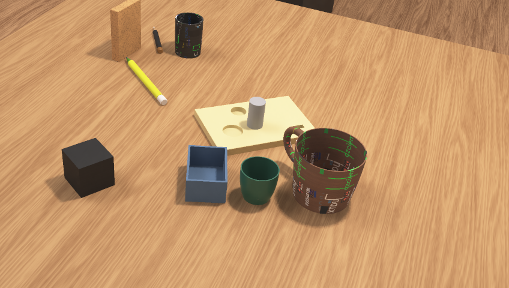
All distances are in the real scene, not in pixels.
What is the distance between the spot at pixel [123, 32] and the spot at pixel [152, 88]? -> 12.2 centimetres
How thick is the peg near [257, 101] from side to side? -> 2.3 centimetres
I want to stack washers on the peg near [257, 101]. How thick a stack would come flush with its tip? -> 4.0 centimetres
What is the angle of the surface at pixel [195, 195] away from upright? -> 0°
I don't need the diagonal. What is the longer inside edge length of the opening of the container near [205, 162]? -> 6.5 centimetres
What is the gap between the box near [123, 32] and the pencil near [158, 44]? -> 2.5 centimetres
